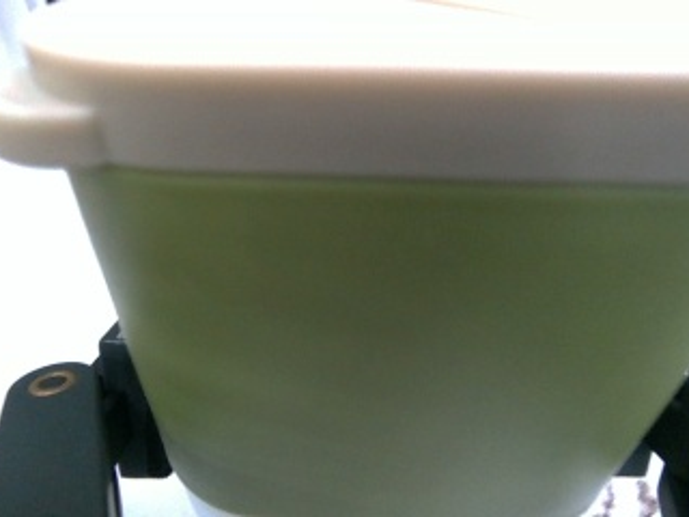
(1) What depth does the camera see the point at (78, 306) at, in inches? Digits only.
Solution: 8.5
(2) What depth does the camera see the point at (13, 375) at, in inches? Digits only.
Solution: 7.2
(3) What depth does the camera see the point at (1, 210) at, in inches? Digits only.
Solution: 11.1
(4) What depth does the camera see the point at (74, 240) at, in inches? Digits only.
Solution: 10.2
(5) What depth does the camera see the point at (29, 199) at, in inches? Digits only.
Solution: 11.5
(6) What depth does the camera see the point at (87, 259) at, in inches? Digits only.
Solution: 9.6
